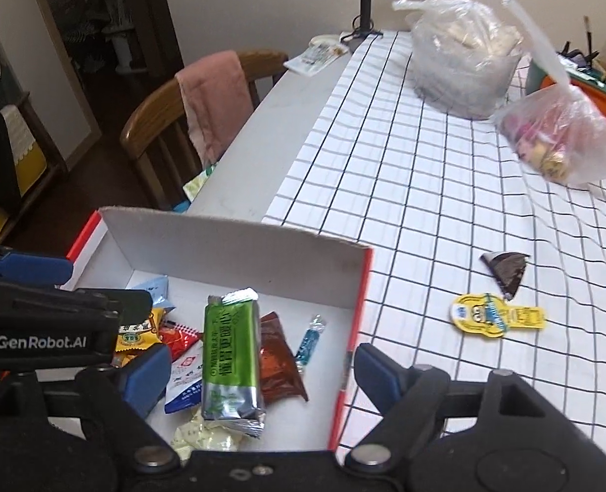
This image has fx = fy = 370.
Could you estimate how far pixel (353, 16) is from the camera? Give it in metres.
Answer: 0.838
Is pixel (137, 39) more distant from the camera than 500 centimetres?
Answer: no
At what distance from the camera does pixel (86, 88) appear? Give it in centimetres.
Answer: 248.8
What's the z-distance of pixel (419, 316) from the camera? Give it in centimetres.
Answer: 37.3
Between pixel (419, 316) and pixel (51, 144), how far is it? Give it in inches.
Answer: 74.7
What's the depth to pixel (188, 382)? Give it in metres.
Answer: 0.287
